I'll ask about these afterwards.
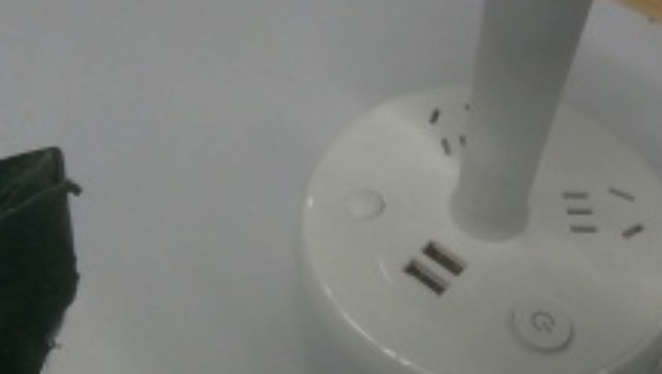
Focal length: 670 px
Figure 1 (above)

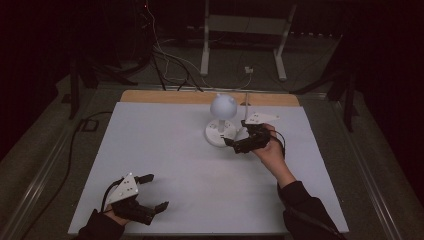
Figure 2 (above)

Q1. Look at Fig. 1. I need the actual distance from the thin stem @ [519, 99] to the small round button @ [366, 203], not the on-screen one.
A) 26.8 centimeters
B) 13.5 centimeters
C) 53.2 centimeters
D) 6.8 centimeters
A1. D

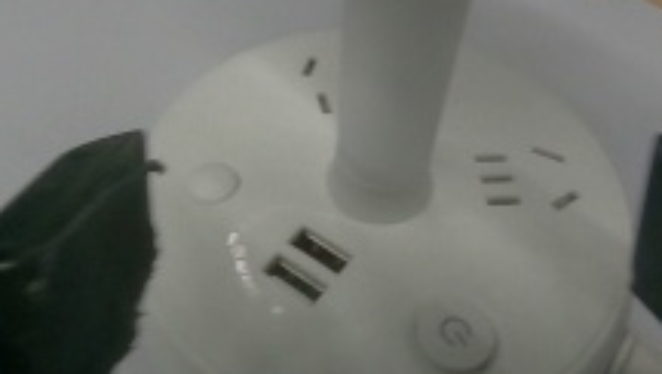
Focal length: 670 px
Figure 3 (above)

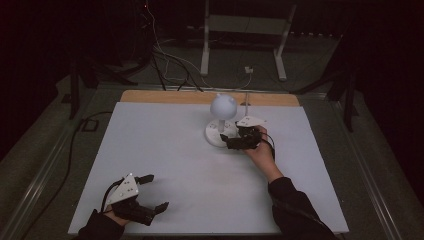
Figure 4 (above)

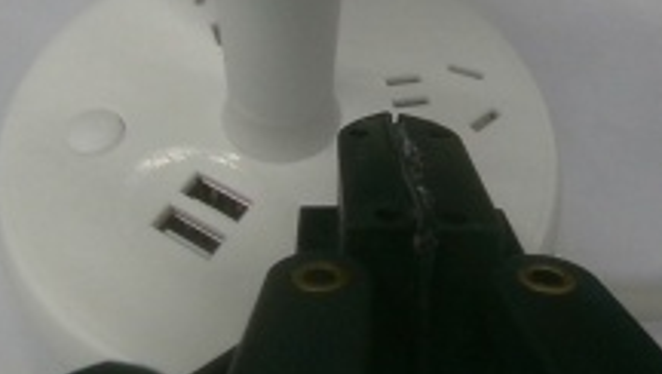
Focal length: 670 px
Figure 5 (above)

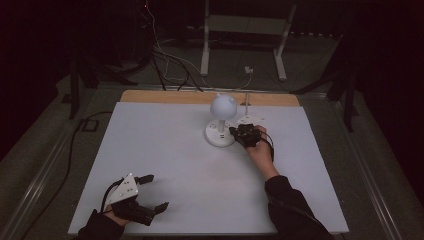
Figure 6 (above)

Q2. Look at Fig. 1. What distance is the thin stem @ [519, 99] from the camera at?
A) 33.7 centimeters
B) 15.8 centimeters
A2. B

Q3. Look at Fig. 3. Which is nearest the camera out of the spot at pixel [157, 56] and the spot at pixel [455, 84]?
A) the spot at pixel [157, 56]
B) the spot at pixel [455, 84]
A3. B

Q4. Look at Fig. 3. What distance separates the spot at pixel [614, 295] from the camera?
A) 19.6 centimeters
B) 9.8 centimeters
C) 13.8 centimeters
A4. C

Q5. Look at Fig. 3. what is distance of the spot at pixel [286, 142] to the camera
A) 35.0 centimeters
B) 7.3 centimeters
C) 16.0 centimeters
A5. C

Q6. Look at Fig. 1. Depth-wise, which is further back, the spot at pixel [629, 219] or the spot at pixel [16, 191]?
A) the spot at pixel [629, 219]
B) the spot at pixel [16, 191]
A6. A

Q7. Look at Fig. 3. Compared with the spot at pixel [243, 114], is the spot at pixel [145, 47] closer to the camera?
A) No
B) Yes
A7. A

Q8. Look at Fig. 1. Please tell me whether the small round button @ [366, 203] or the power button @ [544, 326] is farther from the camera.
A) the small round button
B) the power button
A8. A

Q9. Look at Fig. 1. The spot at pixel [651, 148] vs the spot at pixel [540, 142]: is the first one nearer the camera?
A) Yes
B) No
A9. B

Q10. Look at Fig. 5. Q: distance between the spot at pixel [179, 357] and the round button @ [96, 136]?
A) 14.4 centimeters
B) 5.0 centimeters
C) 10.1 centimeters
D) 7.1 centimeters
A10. B

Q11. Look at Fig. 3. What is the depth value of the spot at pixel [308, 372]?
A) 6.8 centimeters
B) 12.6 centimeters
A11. B

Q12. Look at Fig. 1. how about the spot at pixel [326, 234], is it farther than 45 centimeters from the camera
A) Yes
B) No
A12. B

